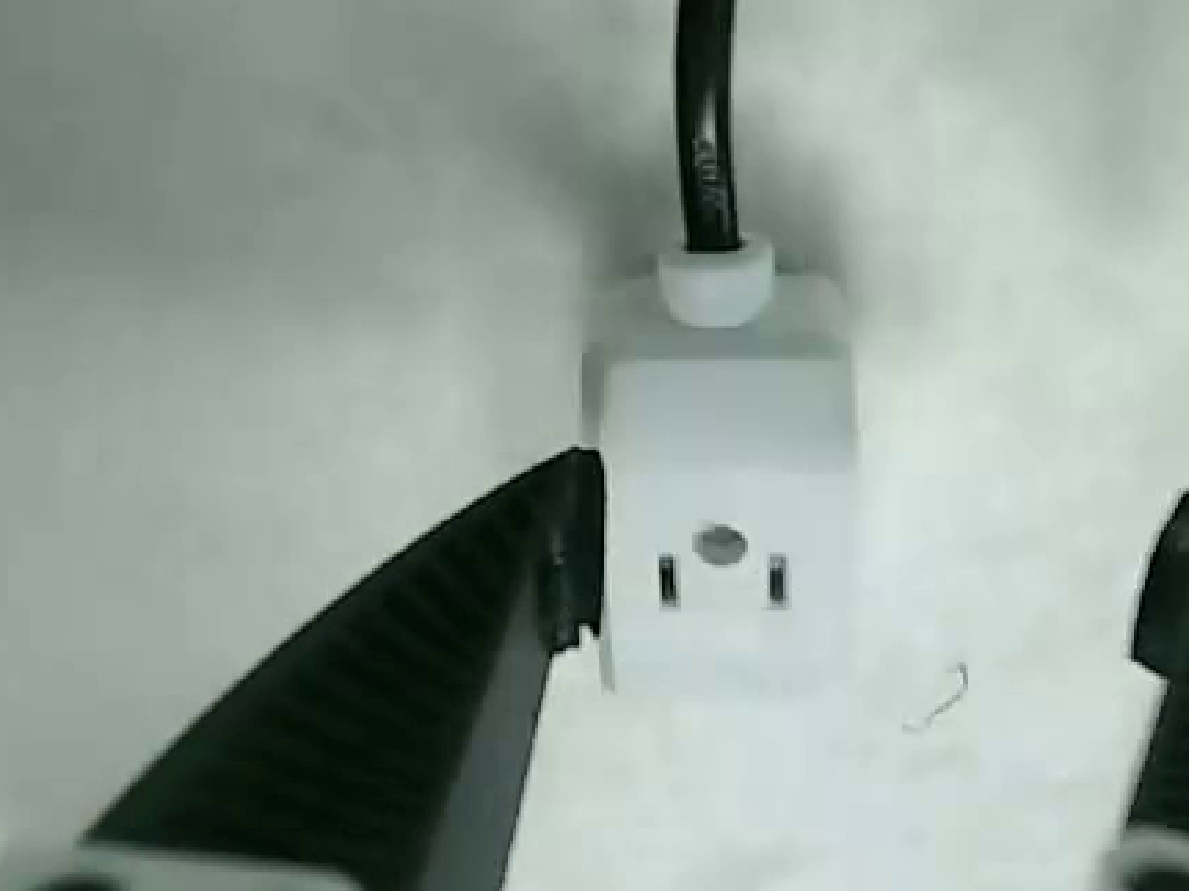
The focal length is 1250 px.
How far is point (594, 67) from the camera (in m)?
0.139
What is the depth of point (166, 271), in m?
0.153
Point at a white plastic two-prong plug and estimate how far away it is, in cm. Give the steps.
Pixel: (715, 357)
Endpoints: (605, 476), (856, 459)
Apparent span = √((856 - 605)² + (476 - 459)²) = 252 px
Physical span ≈ 2.6 cm
Distance = focal length × physical span / apparent span = 1250 × 2.6 / 252 = 12.9 cm
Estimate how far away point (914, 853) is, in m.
0.195
